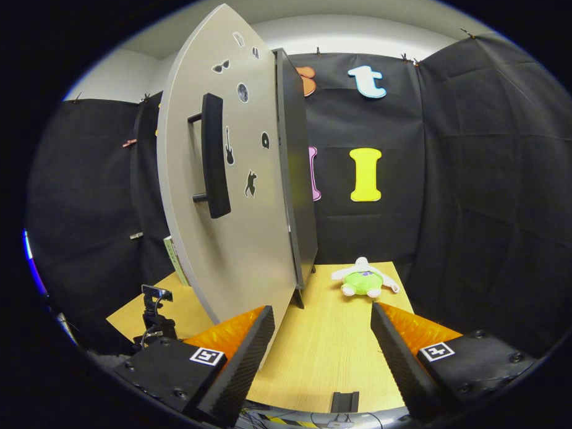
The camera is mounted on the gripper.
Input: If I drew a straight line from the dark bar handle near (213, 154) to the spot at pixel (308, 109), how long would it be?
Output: around 94.8 cm
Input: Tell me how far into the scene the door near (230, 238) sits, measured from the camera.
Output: around 26.0 cm
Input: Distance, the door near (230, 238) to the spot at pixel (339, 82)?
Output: around 108.7 cm
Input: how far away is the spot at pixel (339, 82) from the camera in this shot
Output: around 83.3 cm
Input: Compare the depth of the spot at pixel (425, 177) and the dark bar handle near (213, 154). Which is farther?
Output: the spot at pixel (425, 177)
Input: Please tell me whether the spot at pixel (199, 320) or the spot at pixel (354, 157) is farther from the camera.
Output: the spot at pixel (354, 157)
